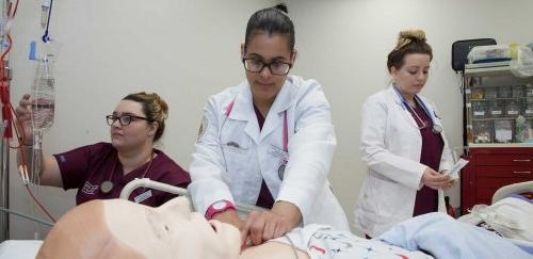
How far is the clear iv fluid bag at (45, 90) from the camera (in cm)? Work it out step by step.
Edge pixels: (43, 58), (43, 131)
Real size ≈ 27.7 cm
Apparent size = 131 − 58 = 73 px
Focal length ≈ 400 px
Depth = focal length × real size ÷ apparent size = 400 × 27.7 ÷ 73 = 151.8 cm
